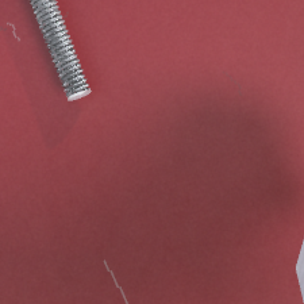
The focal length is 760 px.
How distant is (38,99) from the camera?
149mm

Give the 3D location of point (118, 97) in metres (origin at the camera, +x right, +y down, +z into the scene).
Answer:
(-0.006, -0.010, 0.146)

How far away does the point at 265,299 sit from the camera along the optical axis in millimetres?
143

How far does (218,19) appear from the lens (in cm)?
14.3

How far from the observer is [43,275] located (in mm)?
150

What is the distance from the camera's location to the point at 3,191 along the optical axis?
15.1 cm

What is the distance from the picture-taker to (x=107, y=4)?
0.480 ft

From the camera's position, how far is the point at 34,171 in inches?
5.90

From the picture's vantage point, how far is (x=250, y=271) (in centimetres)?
14.3

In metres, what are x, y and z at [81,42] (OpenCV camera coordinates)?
(-0.014, -0.021, 0.147)
